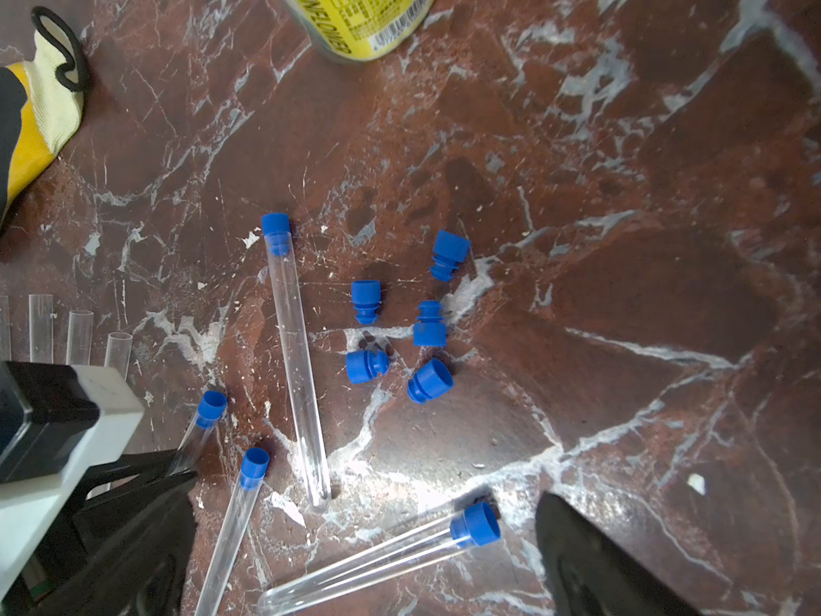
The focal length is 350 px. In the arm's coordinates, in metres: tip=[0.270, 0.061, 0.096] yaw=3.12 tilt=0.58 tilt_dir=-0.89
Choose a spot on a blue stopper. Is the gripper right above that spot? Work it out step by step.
Blue stopper: pixel (432, 381)
Where the gripper would land: (432, 409)
Offset right in the picture: about 0.003 m
Offset up in the picture: about 0.017 m
Picture right, in the arm's axes = (cos(yaw), sin(yaw)) = (cos(3.12), sin(3.12)) = (-1.000, 0.022)
Picture up, in the arm's axes = (-sin(yaw), cos(yaw)) = (-0.022, -1.000)
Move = offset right * picture right + offset up * picture up = 0.003 * (-1.000, 0.022) + 0.017 * (-0.022, -1.000) = (-0.003, -0.017) m
Target = tip + move = (0.270, 0.061) + (-0.003, -0.017) = (0.267, 0.044) m
Distance to move = sqrt((-0.003)^2 + (-0.017)^2) = 0.017 m
Lined up (within 0.02 m)? 0.017 < 0.02, so yes
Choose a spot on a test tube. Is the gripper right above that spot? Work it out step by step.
Test tube: pixel (275, 225)
Where the gripper would land: (432, 409)
Offset right in the picture: about -0.087 m
Offset up in the picture: about 0.091 m
Picture right, in the arm's axes = (cos(yaw), sin(yaw)) = (cos(3.12), sin(3.12)) = (-1.000, 0.022)
Picture up, in the arm's axes = (-sin(yaw), cos(yaw)) = (-0.022, -1.000)
Move = offset right * picture right + offset up * picture up = -0.087 * (-1.000, 0.022) + 0.091 * (-0.022, -1.000) = (0.085, -0.093) m
Target = tip + move = (0.270, 0.061) + (0.085, -0.093) = (0.355, -0.032) m
Distance to move = sqrt(0.085^2 + (-0.093)^2) = 0.126 m
Lined up (within 0.02 m)? 0.126 >= 0.02, so no
